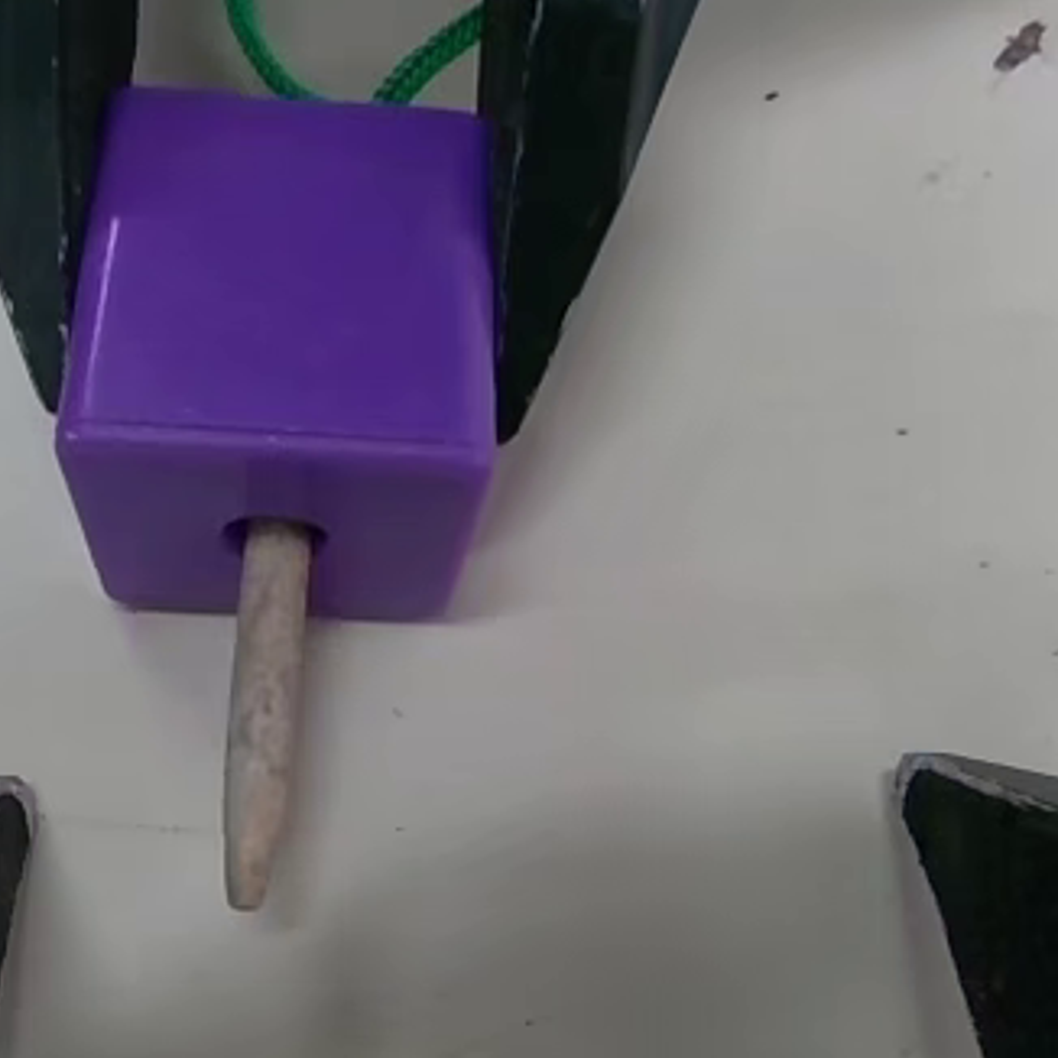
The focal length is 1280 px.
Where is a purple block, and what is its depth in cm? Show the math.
Location: (283, 335)
Opposite edges: (72, 345), (491, 365)
Apparent size = sqrt((491 - 72)^2 + (365 - 345)^2) = 419 px
True size: about 2.8 cm
Depth = focal length * true size / apparent size = 1280 * 2.8 / 419 = 8.6 cm
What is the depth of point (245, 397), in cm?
8.4
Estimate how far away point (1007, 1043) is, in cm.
8.9
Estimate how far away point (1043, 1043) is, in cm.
8.3
